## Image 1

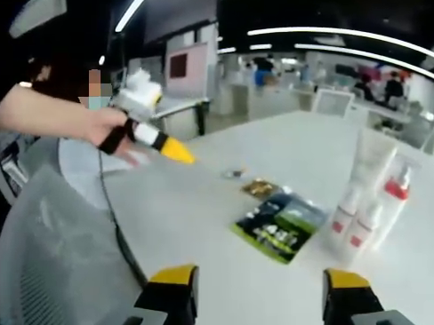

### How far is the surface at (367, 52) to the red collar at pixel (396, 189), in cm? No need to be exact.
Just about 440 cm.

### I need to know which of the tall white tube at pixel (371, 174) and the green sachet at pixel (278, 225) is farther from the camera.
The green sachet is the farther one.

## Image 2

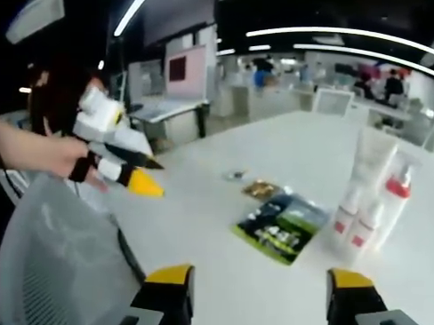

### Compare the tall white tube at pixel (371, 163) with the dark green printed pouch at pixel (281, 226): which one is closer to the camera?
The tall white tube is closer.

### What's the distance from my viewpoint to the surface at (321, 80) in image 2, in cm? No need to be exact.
Close to 341 cm.

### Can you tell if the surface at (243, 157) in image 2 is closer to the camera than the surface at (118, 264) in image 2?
nope

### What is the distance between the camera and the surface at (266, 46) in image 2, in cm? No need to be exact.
The camera is 393 cm from the surface at (266, 46) in image 2.

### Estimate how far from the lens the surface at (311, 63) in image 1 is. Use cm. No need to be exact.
345 cm, roughly.

